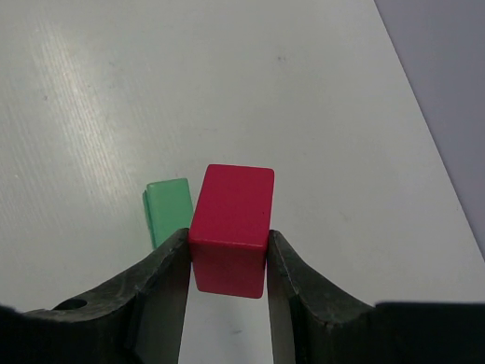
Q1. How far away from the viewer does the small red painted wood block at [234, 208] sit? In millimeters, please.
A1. The small red painted wood block at [234, 208] sits about 140 millimeters away.

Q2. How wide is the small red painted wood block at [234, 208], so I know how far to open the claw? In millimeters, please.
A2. About 28 millimeters across.

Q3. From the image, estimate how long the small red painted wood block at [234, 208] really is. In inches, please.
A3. Estimated 2.1 inches.

